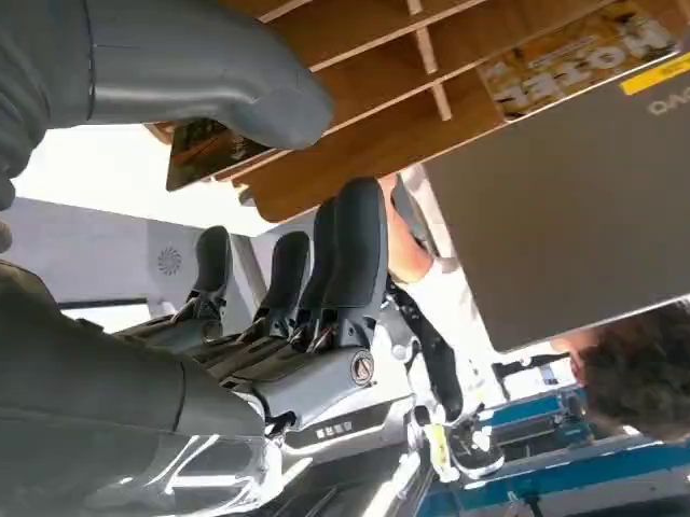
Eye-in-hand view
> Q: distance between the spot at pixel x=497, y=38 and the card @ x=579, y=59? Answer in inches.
1.2 inches.
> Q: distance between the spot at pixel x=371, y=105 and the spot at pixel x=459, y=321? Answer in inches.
30.1 inches.
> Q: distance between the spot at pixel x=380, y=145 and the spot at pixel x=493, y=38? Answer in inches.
2.5 inches.
